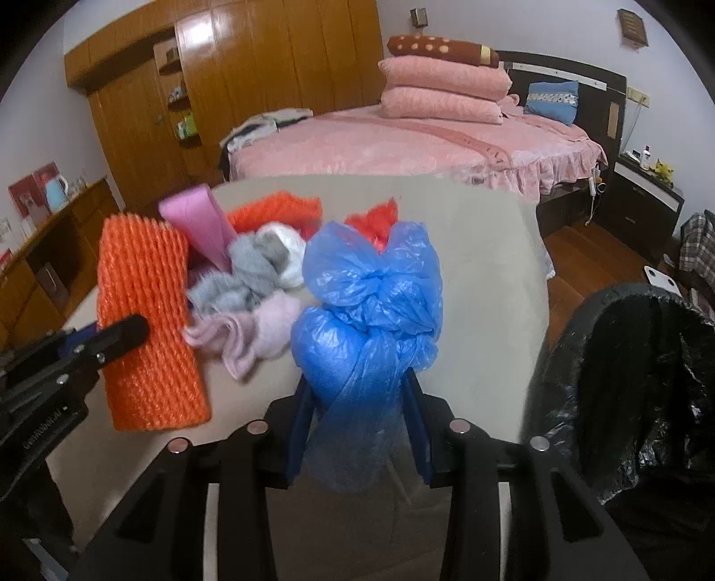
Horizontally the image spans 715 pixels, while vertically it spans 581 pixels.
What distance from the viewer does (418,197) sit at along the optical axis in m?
0.317

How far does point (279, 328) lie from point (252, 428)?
0.098 metres

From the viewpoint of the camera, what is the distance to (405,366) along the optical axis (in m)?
0.108

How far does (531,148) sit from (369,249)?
1059 millimetres

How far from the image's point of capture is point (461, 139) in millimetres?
752

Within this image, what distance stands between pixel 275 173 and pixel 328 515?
2.294 feet

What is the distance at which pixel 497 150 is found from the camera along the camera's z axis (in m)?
0.691

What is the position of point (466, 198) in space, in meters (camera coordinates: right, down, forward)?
(0.137, -0.135, 0.309)

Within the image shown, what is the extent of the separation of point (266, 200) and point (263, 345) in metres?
0.129

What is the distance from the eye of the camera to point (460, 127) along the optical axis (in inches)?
35.15

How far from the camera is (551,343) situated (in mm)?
152

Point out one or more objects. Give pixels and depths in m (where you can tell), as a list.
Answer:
- beige table (483, 268): 0.213 m
- black liner (626, 380)
- knotted blue plastic bag (371, 304): 0.105 m

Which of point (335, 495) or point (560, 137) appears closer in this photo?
point (335, 495)

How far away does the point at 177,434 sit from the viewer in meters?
0.138

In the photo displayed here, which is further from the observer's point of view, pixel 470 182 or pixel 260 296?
pixel 470 182

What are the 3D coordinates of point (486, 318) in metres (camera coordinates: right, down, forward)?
(0.089, 0.009, 0.177)

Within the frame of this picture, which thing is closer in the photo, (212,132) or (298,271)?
(298,271)

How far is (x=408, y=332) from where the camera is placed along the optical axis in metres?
0.109
